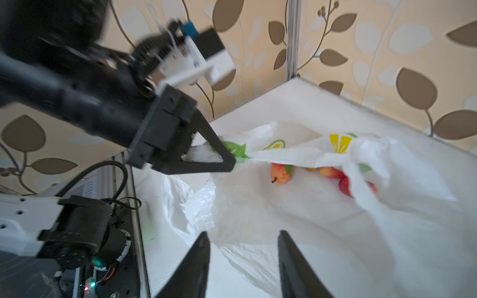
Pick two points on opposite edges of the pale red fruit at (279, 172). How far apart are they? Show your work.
Real size ≈ 4.5 cm
Opposite edges: (270, 172), (290, 174)
Size in pixels = √((290 - 270)² + (174 - 172)²) = 20 px
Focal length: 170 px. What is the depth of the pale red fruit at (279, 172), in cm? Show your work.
Depth = focal length · real size / size in pixels = 170 · 4.5 / 20 = 38.2 cm
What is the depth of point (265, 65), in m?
0.697
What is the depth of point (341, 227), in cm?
32.4
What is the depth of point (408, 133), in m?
0.445
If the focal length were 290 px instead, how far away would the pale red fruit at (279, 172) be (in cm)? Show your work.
Depth = focal length · real size / size in pixels = 290 · 4.5 / 20 = 65.2 cm
